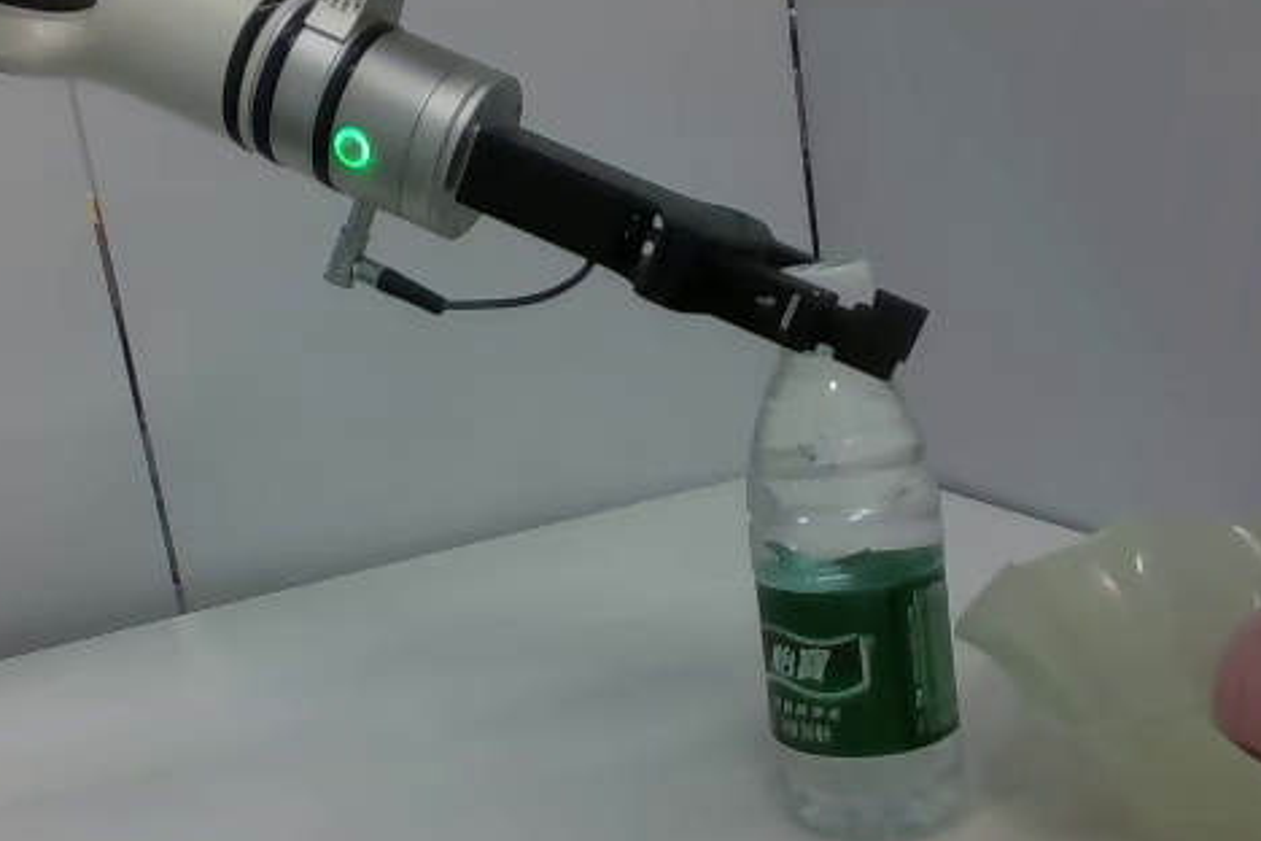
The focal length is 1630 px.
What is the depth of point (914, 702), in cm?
49.0
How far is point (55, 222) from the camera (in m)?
0.810
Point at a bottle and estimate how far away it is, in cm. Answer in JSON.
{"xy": [847, 562], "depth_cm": 47.9}
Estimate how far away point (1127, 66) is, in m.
0.680
